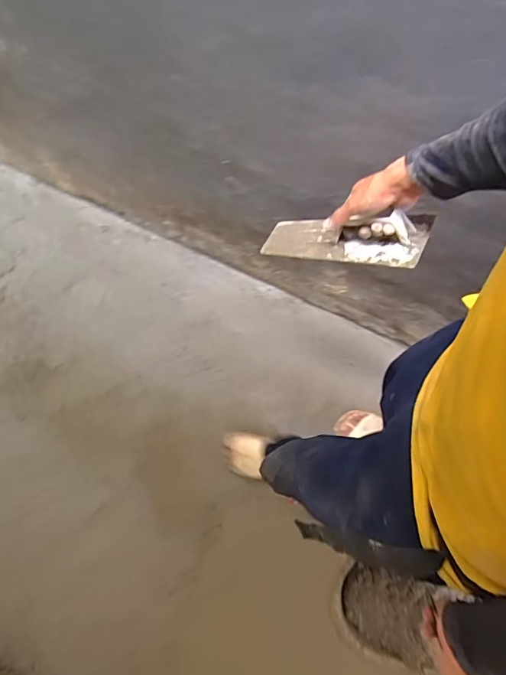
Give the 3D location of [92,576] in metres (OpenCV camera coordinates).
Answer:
(-0.467, 0.696, 1.279)

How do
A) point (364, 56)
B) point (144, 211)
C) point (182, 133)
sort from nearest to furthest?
point (364, 56) → point (182, 133) → point (144, 211)

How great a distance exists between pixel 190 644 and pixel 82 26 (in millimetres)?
1445

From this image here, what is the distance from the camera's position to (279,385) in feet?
4.603

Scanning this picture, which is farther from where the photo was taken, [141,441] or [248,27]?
[141,441]

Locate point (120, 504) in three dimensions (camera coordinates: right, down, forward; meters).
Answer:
(-0.391, 0.493, 1.296)

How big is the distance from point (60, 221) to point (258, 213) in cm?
85.1

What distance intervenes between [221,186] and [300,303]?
1.782ft

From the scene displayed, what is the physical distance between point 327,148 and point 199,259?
2.789 feet

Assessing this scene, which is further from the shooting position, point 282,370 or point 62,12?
point 282,370

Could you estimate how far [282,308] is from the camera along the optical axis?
1448mm

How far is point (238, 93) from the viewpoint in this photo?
0.693m

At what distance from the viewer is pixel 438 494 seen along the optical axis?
41.7cm

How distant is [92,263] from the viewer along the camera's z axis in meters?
1.499

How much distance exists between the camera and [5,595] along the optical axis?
49.50 inches

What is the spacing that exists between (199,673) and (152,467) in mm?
559

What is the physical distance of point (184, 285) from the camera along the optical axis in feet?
4.921

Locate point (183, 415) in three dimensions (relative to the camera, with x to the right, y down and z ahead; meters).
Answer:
(-0.217, 0.244, 1.365)

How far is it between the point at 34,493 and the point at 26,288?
669 mm

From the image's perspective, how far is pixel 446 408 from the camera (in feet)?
1.241

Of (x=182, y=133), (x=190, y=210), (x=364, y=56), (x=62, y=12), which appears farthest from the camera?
(x=190, y=210)

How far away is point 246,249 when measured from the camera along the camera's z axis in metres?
1.275
